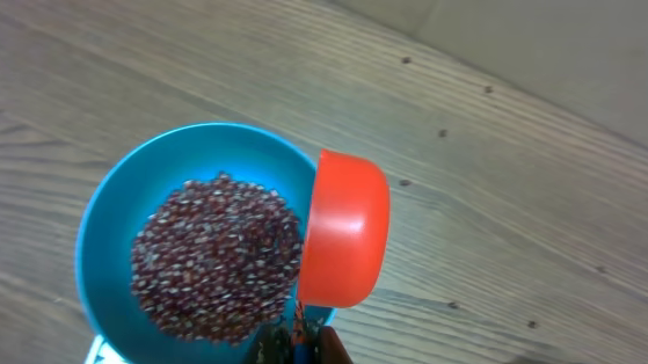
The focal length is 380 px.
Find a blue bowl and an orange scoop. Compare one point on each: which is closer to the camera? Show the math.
Blue bowl: at (202, 150), depth: about 27.3 cm
Orange scoop: at (349, 210), depth: about 12.3 cm
Depths: 12.3 < 27.3
Closer: orange scoop
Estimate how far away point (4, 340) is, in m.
0.295
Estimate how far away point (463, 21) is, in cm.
36.6
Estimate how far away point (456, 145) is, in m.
0.390
